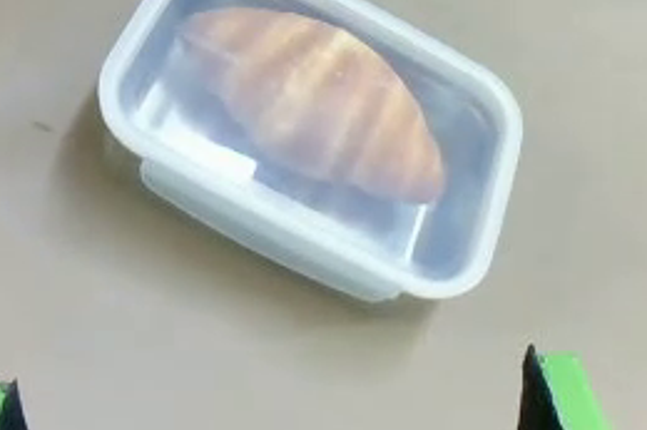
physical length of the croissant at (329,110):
13.4 cm
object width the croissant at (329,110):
7.1 cm
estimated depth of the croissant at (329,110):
42.1 cm
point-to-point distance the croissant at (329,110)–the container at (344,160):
2.4 cm
